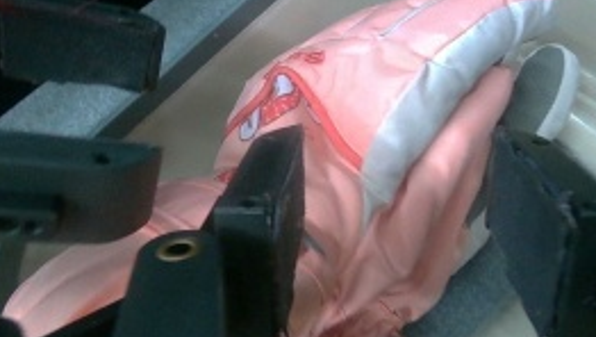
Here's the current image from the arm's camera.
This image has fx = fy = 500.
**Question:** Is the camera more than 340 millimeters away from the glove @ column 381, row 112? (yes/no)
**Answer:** no

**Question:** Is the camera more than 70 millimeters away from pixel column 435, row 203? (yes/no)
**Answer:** yes

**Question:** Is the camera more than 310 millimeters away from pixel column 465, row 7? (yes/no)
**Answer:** no

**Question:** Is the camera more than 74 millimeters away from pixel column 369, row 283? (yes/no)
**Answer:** yes

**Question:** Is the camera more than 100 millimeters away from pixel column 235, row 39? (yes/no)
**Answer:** yes

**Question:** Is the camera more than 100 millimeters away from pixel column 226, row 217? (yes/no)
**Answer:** no

